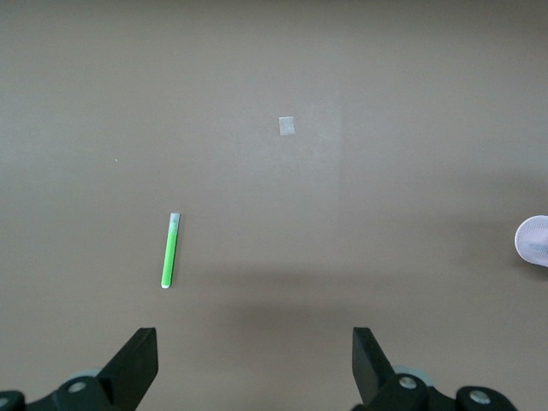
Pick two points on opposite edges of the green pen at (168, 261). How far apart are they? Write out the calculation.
Real span ≈ 13.3 cm
Edge pixels: (165, 288), (174, 213)
Apparent span = √((174 − 165)² + (288 − 213)²) = 76 px
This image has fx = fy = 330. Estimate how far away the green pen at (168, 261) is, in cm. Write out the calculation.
Depth = focal length × real span / apparent span = 330 × 13.3 / 76 = 57.8 cm
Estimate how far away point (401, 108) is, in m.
0.546
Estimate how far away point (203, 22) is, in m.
0.559
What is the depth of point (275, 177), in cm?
56.5
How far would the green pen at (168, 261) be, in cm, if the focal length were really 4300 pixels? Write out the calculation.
Depth = focal length × real span / apparent span = 4300 × 13.3 / 76 = 752.5 cm
